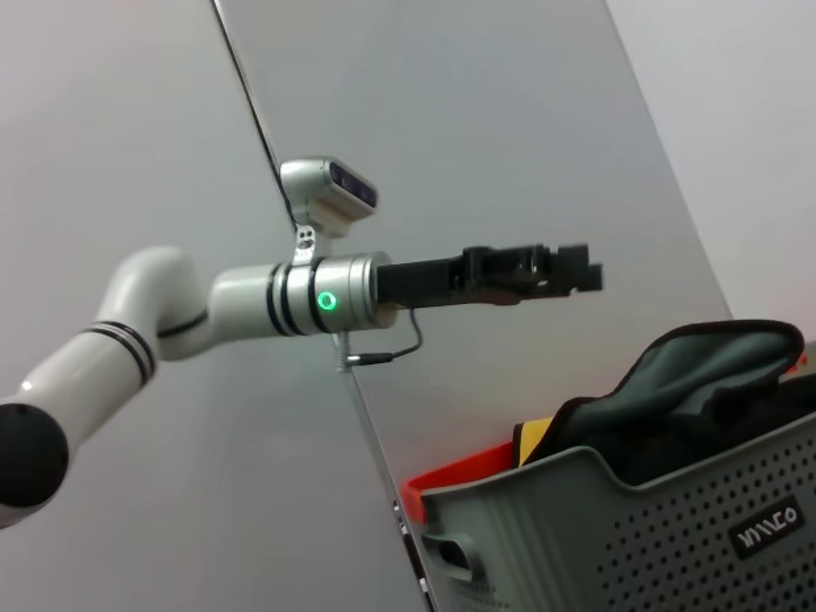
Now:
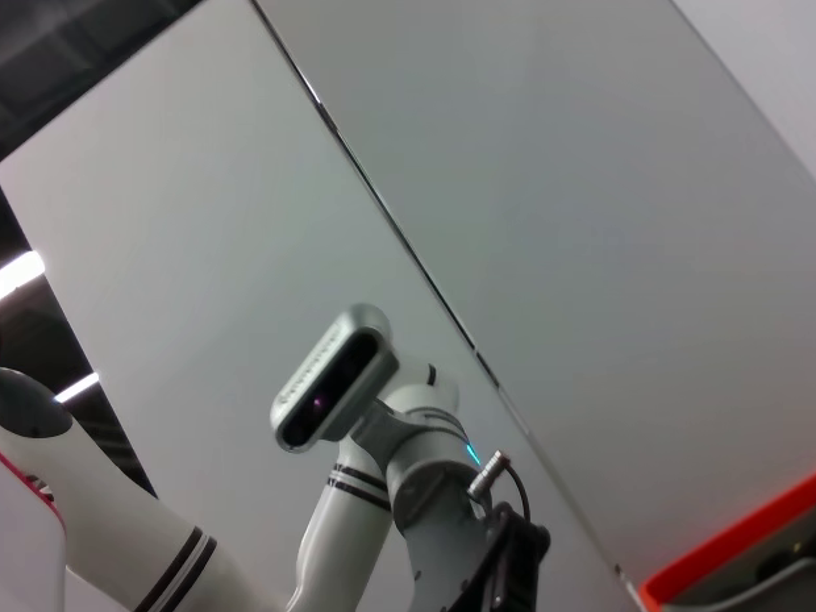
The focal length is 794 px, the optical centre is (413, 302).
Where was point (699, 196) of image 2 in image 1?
[543, 122]
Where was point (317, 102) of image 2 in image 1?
out of view
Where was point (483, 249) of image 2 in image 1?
[320, 113]
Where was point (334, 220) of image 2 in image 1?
[161, 35]
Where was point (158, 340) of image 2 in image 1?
out of view
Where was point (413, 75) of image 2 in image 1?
out of view
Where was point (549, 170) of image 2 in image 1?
[407, 52]
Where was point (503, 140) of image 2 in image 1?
[367, 6]
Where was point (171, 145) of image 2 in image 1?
out of view
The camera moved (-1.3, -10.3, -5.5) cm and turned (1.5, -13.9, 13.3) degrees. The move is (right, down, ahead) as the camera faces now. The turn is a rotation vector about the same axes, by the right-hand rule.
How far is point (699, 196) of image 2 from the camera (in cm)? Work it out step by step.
Match in image 1: (543, 122)
Lens distortion: small
Without the rotation = (543, 122) rotated by (-1.5, 13.9, -13.3) degrees = (703, 83)
Parallax in y = 83 - 196 = -113 px
Pixels from centre = 83 - 302 = -219 px
Depth = (focal length × move down - pixels from centre × move ahead) / parallax = (794 × (-10.3) - (-219) × (-5.5)) / (-113) = (-8178.2 - 1204.5) / (-113) = -9382.7 / (-113) = 83.0 cm
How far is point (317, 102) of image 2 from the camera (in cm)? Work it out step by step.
Match in image 1: out of view, so can't triangulate
Depth ≈ 87.9 cm
